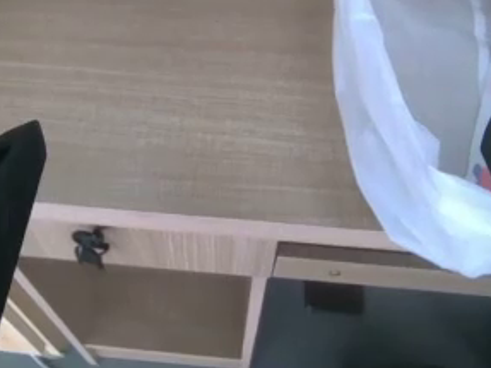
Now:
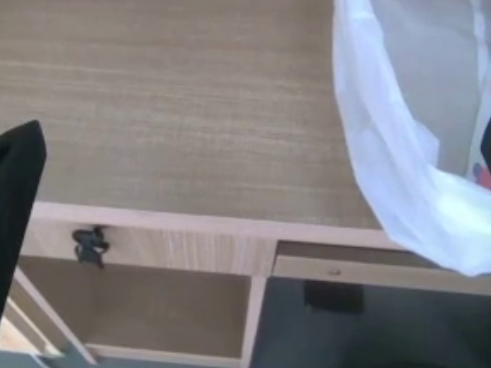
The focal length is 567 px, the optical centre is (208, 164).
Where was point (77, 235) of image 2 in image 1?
[77, 236]
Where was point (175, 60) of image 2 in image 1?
[175, 61]
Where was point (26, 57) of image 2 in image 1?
[26, 58]
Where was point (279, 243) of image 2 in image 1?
[279, 244]
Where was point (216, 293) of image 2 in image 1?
[216, 294]
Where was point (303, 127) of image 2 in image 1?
[303, 128]
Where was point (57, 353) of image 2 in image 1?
[57, 354]
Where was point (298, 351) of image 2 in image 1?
[298, 352]
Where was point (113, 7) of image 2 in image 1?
[113, 8]
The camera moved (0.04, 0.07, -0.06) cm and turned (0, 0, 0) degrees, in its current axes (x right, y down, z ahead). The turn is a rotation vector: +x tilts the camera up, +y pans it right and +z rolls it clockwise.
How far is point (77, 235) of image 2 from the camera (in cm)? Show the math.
Same point in image 1: (77, 236)
Lens distortion: small
With the camera's turn undone = (77, 236) rotated by (0, 0, 0) degrees = (77, 236)
Shift in y = 236 - 235 = 1 px, too small to triangulate
Depth ≈ 44.2 cm
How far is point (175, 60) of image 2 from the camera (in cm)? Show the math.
Same point in image 1: (175, 61)
Lens distortion: small
With the camera's turn undone = (175, 61) rotated by (0, 0, 0) degrees = (175, 61)
Shift in y = 61 - 60 = 1 px, too small to triangulate
Depth ≈ 47.4 cm
